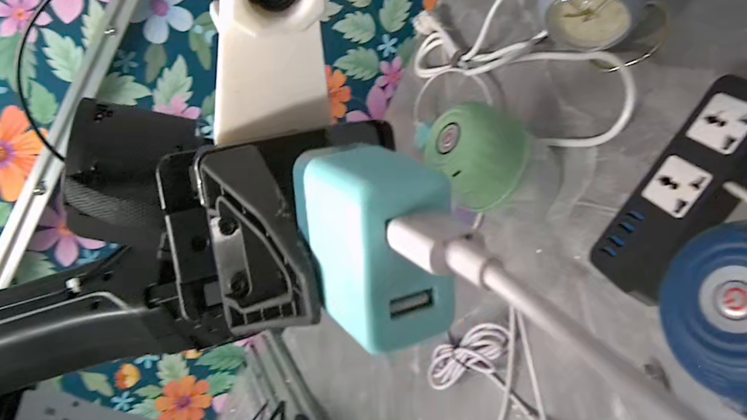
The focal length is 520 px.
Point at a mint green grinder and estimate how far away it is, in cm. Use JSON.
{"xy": [479, 147], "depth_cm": 43.8}
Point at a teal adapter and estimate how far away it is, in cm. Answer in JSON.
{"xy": [359, 185], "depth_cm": 11.5}
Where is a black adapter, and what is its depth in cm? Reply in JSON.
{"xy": [738, 127], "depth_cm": 35.2}
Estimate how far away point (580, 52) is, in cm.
50.5
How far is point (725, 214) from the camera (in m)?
0.353
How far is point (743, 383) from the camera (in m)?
0.230
